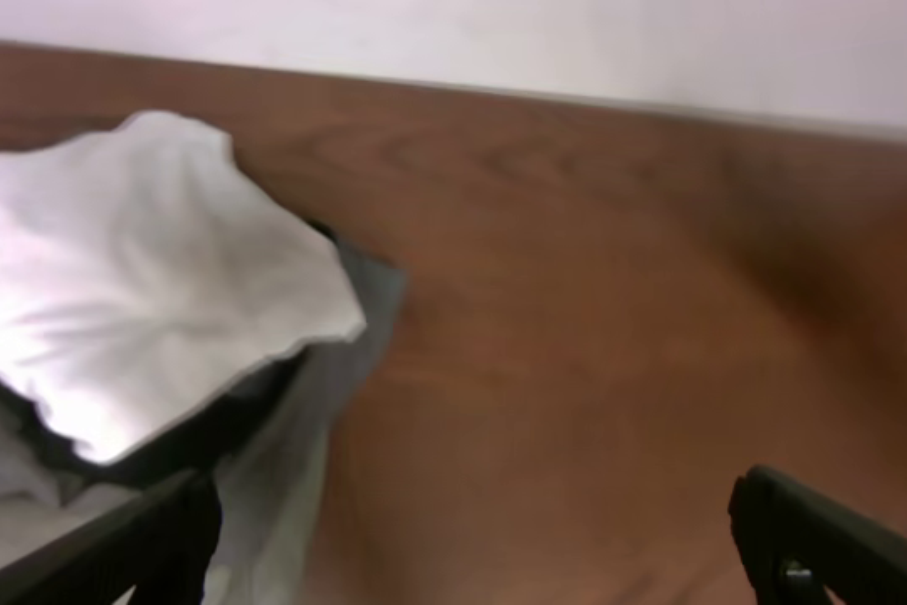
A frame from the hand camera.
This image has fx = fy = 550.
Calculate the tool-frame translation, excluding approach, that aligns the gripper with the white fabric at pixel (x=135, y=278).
left by 7.5 inches, down by 1.9 inches
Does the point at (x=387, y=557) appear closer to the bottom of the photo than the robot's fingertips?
yes
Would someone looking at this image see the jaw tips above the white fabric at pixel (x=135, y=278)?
no
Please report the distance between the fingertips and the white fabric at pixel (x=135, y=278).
11.2 inches
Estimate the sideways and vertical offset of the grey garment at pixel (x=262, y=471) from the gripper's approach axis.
left by 5.4 inches, down by 6.9 inches
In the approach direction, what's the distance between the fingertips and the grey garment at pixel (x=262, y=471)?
7.6 inches
